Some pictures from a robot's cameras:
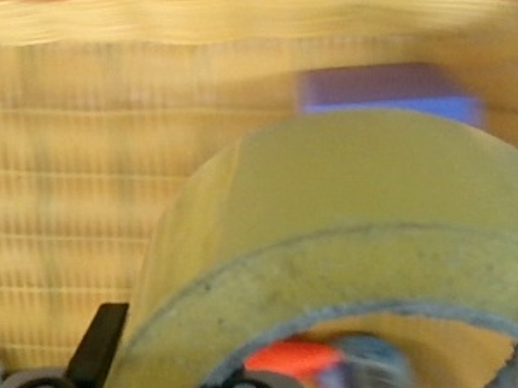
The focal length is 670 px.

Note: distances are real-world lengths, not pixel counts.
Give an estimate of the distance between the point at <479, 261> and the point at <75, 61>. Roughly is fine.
About 0.25 m.

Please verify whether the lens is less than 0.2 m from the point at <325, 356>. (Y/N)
N.

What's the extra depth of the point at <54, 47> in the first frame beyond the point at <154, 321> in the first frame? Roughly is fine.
About 0.19 m.

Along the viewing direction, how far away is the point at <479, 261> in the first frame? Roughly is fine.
About 0.11 m.

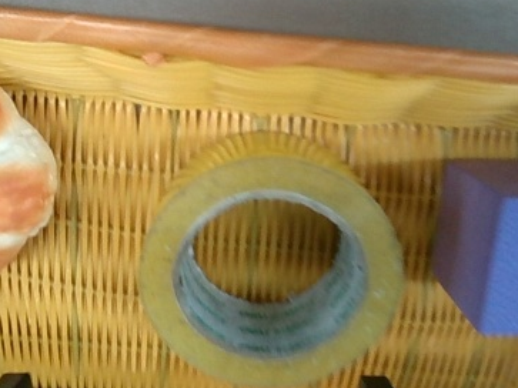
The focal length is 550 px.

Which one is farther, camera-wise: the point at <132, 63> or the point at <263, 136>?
The point at <263, 136>.

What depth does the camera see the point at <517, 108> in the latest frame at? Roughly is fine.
About 0.24 m.

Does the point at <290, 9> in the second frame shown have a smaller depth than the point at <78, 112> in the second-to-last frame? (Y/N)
Y.

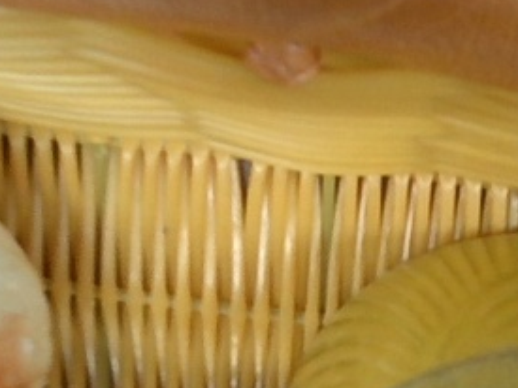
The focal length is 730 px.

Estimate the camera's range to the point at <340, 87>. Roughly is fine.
About 0.10 m.

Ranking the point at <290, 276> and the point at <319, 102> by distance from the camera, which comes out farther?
The point at <290, 276>.

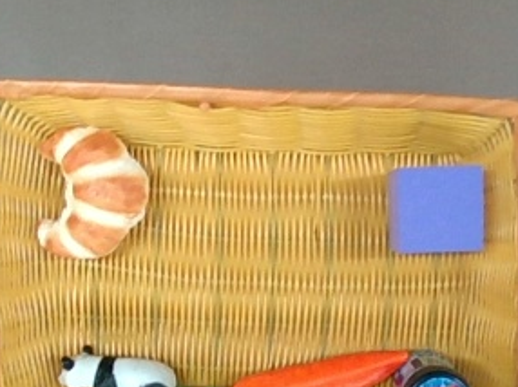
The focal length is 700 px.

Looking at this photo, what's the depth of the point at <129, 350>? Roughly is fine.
About 0.56 m.

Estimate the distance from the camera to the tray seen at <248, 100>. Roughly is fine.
About 0.50 m.

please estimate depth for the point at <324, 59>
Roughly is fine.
About 0.56 m.

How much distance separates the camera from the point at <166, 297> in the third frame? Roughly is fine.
About 0.16 m.

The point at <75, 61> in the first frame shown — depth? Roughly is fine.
About 0.31 m.

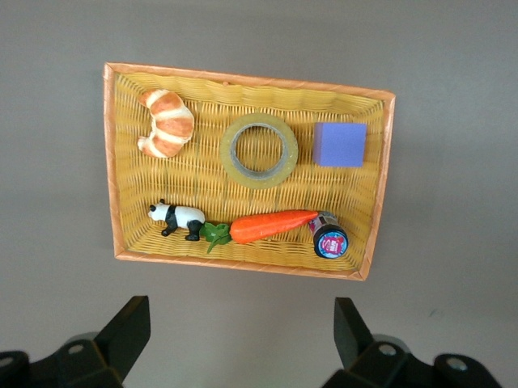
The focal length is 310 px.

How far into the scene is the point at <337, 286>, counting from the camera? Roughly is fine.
About 0.56 m.

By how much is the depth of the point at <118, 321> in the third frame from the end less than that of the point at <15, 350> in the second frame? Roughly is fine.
0.13 m.

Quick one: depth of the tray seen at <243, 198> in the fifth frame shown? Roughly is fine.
About 0.52 m.

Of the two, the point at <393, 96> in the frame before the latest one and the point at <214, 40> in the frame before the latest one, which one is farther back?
The point at <214, 40> in the frame before the latest one.

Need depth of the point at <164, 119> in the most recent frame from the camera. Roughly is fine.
About 0.44 m.

